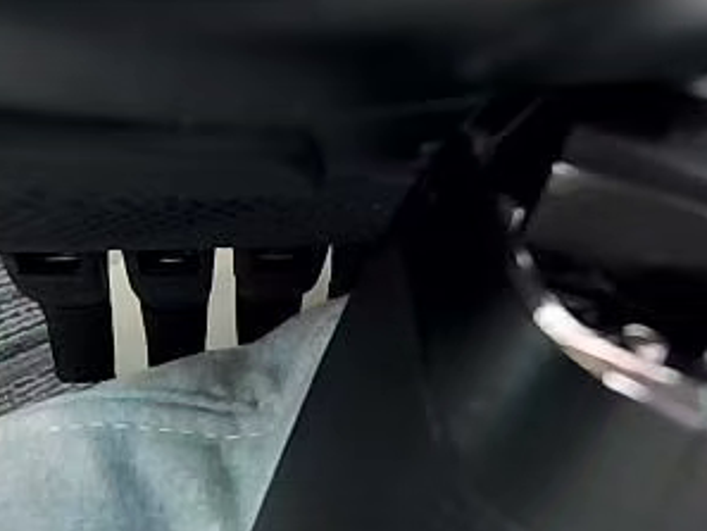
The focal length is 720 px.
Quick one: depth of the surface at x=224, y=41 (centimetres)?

~5.7 centimetres

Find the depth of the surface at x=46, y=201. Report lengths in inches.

~3.0 inches

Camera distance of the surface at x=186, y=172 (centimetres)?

~7.3 centimetres

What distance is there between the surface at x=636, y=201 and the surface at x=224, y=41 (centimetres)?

~3.6 centimetres

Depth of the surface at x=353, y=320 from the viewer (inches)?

~2.9 inches

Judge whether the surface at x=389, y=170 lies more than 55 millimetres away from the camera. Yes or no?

Yes

